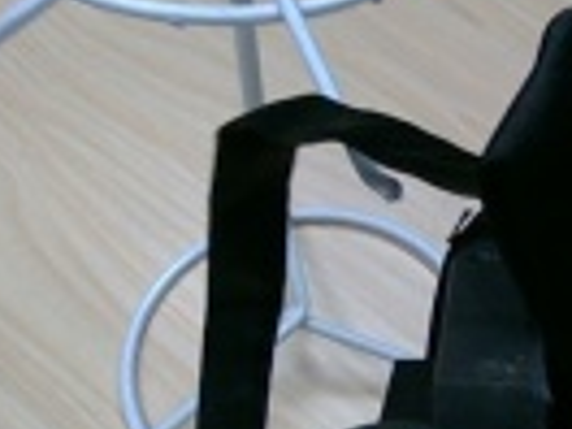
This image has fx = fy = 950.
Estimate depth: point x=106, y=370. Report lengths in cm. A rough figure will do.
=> about 37 cm
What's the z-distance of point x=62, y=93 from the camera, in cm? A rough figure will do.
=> about 46 cm
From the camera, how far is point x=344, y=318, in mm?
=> about 381 mm
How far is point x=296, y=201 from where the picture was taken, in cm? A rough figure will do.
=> about 42 cm
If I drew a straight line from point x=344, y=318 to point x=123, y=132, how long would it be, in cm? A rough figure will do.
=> about 14 cm
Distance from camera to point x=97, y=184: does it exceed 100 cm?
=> no
